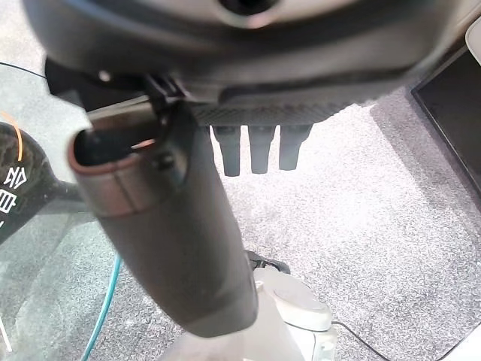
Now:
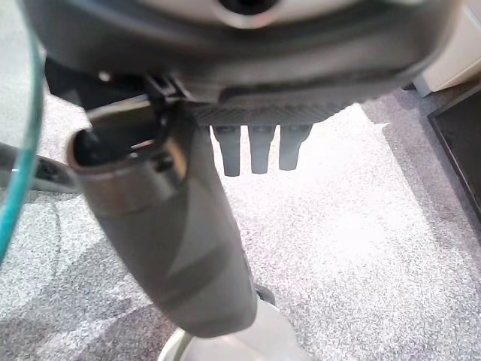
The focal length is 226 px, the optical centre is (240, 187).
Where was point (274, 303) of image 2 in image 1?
[290, 273]
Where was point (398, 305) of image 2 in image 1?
[398, 263]
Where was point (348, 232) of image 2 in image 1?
[347, 208]
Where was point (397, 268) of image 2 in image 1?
[394, 232]
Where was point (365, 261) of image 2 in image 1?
[365, 230]
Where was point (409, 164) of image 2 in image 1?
[399, 138]
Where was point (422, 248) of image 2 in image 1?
[416, 212]
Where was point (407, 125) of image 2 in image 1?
[393, 102]
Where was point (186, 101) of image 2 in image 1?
on the gripper
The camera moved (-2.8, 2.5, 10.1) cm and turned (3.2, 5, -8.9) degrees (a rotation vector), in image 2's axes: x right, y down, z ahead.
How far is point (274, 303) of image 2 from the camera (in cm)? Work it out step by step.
In image 1: (290, 273)
Lens distortion: small
Without the rotation = (290, 273) rotated by (-3.2, -5, 8.9) degrees = (256, 292)
Disparity in x = 256 - 274 = -18 px
Pixels from centre = 256 - 240 = 16 px
Depth = (focal length · move right - pixels from centre · move ahead) / disparity = (226 · (-2.8) - 16 · 10.1) / (-18) = (-632.8 - 161.6) / (-18) = -794.4 / (-18) = 44.1 cm
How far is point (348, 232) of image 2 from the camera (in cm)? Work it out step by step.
In image 1: (347, 208)
Lens distortion: small
Without the rotation = (347, 208) rotated by (-3.2, -5, 8.9) degrees = (319, 234)
Disparity in x = 319 - 348 = -29 px
Pixels from centre = 319 - 240 = 79 px
Depth = (focal length · move right - pixels from centre · move ahead) / disparity = (226 · (-2.8) - 79 · 10.1) / (-29) = (-632.8 - 797.9) / (-29) = -1430.7 / (-29) = 49.3 cm
